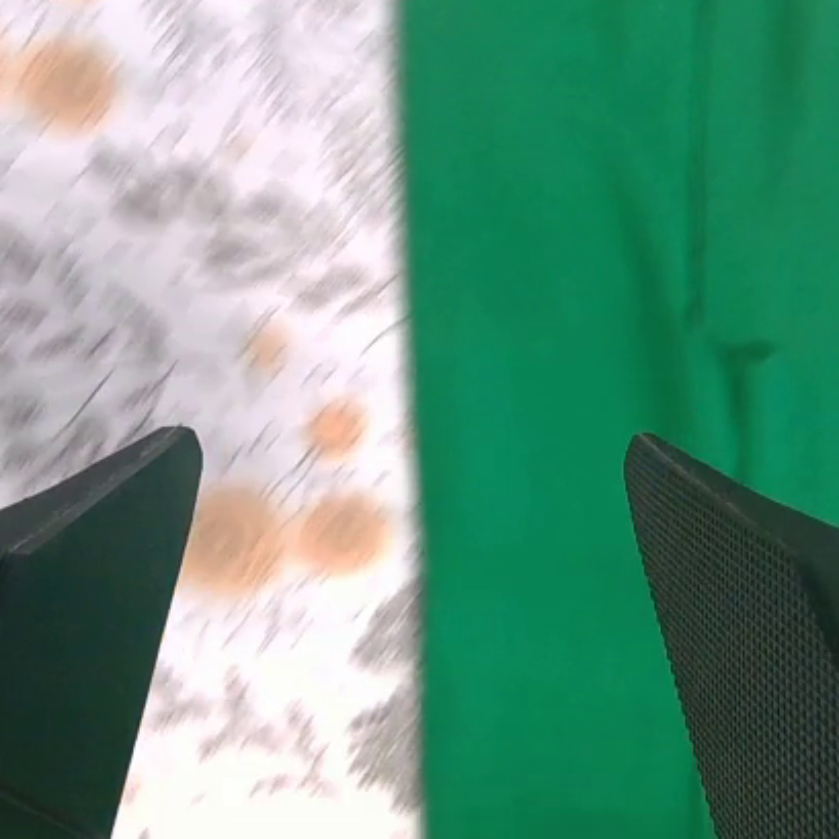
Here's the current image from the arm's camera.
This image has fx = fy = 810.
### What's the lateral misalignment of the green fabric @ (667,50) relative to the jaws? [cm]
right 9.4 centimetres

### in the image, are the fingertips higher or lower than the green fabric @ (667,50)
lower

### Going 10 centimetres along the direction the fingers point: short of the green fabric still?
yes

